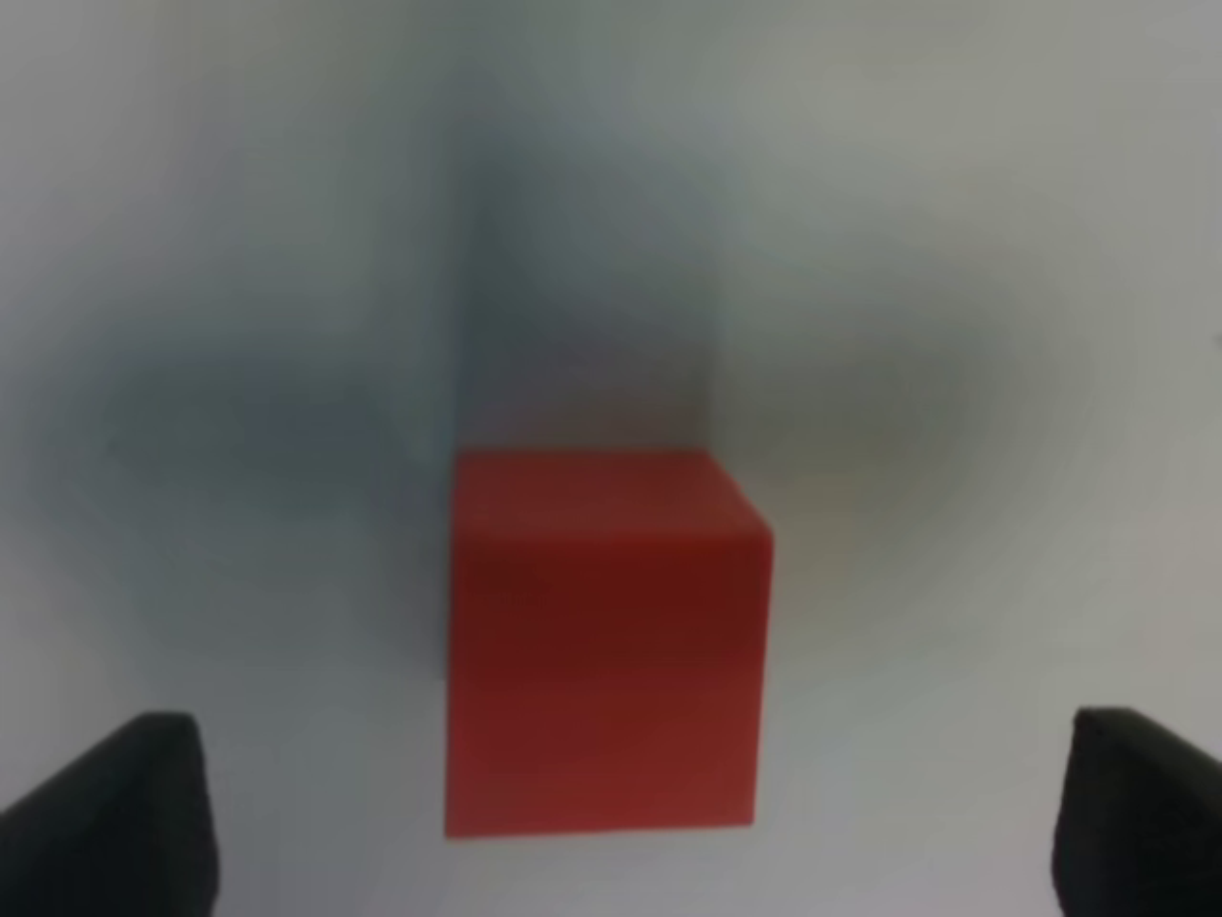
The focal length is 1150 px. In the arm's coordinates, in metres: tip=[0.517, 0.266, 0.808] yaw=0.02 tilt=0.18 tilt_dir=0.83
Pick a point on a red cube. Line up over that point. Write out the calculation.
Red cube: at (602, 640)
Where the gripper would land: (629, 670)
Gap right in the picture ~ -0.004 m
Gap up in the picture ~ 0.004 m
Picture right, in the arm's axes = (cos(yaw), sin(yaw)) = (cos(0.02), sin(0.02)) = (1.000, 0.020)
Picture up, in the arm's axes = (-sin(yaw), cos(yaw)) = (-0.020, 1.000)
Move = gap right * picture right + gap up * picture up = -0.004 * (1.000, 0.020) + 0.004 * (-0.020, 1.000) = (-0.004, 0.004) m
New position = tip + move = (0.517, 0.266) + (-0.004, 0.004) = (0.513, 0.270) m
Distance to move = sqrt((-0.004)**2 + 0.004**2) = 0.006 m
Lined up before the move (within 0.02 m)? 0.006 < 0.02, so yes
